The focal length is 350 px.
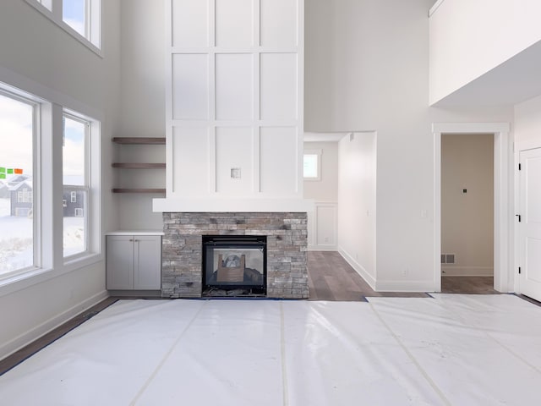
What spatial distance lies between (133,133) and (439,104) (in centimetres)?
438

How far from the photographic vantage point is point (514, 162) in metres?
4.91

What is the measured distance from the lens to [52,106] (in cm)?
356

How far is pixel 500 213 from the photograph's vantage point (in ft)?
16.2

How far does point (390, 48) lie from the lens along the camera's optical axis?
197 inches

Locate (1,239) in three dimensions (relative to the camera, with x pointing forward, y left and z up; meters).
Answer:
(3.08, 2.38, -0.32)

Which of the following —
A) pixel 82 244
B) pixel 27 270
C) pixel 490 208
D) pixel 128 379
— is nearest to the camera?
pixel 128 379

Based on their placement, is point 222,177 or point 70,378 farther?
point 222,177

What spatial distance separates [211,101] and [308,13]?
78.3 inches

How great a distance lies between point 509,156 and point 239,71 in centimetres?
394

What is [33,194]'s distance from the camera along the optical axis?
3.47m

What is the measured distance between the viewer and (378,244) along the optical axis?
5.00m

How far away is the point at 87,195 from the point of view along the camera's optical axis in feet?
14.6

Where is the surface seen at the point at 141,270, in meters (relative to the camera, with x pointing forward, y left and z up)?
(4.67, 1.73, -0.90)

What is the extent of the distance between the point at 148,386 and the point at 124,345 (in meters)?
0.80

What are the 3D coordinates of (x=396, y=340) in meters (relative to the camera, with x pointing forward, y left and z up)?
(3.26, -1.18, -1.28)

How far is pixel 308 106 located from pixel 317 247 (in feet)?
14.0

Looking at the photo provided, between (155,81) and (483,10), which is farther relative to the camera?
(155,81)

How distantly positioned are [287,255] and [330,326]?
1229 mm

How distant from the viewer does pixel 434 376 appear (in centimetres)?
262

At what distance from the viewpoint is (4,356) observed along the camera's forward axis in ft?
9.55

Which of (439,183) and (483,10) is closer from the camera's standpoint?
(483,10)

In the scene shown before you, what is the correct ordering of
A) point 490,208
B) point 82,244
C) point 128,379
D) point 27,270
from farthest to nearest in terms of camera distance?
point 490,208, point 82,244, point 27,270, point 128,379
